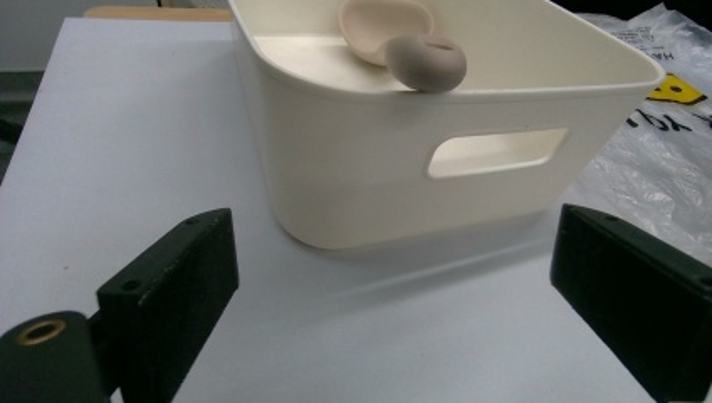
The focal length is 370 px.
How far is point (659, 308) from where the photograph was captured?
6.6cm

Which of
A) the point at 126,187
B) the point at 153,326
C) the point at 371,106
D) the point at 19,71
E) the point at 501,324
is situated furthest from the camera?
the point at 19,71

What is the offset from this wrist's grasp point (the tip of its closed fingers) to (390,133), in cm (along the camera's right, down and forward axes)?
(0.3, -3.2, 1.7)

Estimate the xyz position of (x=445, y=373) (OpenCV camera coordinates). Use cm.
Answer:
(3.8, 7.3, 15.3)

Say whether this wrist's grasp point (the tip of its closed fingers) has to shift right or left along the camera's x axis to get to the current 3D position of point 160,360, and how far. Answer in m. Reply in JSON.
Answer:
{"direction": "left", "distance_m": 0.045}

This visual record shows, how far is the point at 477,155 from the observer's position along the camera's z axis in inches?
10.36

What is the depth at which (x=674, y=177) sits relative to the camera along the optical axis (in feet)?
0.937

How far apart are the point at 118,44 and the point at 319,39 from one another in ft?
0.575

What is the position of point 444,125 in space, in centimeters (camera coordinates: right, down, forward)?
(3.2, -2.8, 13.5)

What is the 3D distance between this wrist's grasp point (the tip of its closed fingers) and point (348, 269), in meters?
0.076

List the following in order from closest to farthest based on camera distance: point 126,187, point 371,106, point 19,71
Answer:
point 371,106 < point 126,187 < point 19,71

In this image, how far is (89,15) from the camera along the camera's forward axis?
13.99 inches

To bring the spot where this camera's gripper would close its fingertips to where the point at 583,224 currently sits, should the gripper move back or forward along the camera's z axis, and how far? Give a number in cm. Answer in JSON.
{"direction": "back", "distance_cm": 2.9}

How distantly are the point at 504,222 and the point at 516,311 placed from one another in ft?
0.201

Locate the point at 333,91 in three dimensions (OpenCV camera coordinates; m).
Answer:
(-0.007, -0.034, 0.114)

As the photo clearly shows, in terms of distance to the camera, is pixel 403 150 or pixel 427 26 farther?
pixel 427 26

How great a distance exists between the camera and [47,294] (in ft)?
0.498

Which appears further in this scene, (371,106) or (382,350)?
(382,350)

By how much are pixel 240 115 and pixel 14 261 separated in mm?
151

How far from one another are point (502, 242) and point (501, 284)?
3.0 centimetres

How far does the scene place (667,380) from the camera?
0.216ft

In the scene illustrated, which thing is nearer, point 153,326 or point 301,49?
point 153,326

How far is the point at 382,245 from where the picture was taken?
0.646 feet

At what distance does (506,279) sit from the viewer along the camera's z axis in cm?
19.3

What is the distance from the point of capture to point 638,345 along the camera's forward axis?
0.233 feet

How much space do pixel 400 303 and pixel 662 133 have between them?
1.069 ft
